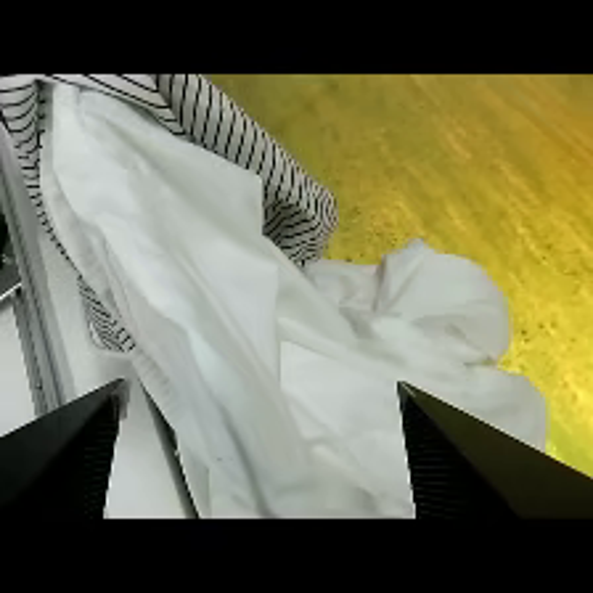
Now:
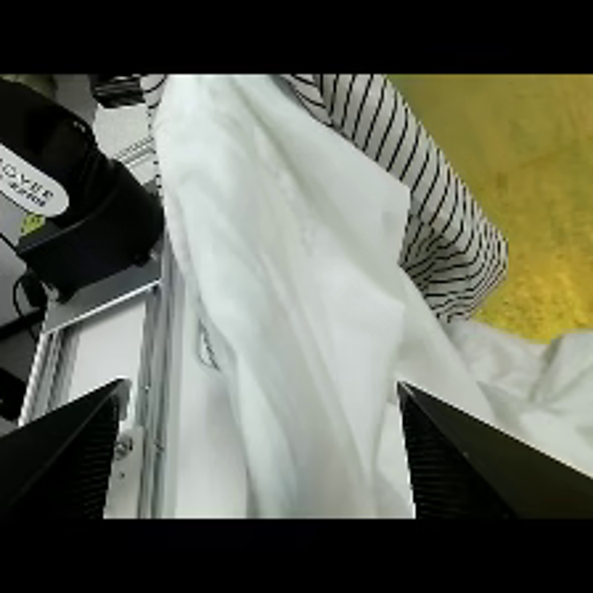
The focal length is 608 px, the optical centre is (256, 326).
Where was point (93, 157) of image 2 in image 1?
out of view
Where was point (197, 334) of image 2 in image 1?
[75, 324]
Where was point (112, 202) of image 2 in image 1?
out of view
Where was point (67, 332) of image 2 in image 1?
out of view
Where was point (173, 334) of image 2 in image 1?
[51, 330]
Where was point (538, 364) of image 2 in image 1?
[374, 281]
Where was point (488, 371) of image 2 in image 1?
[339, 296]
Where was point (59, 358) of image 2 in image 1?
out of view
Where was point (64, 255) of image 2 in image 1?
out of view
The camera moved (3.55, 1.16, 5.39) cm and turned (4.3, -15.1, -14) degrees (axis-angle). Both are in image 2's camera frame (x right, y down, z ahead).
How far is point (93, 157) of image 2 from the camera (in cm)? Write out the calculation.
Same point in image 1: out of view, so can't triangulate
Depth ≈ 60.1 cm
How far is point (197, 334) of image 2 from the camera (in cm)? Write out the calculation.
Same point in image 1: (75, 324)
Lens distortion: small
With the camera's turn undone = (75, 324) rotated by (-4.3, 15.1, 14) degrees = (239, 346)
Disparity in x = 239 - 197 = 42 px
Pixels from centre = 239 - 256 = -17 px
Depth = (focal length * move right - pixels from centre * move ahead) / disparity = (608 * 3.55 - (-17) * 5.39) / 42 = (2158.4 - (-91.63)) / 42 = 2250.03 / 42 = 53.6 cm
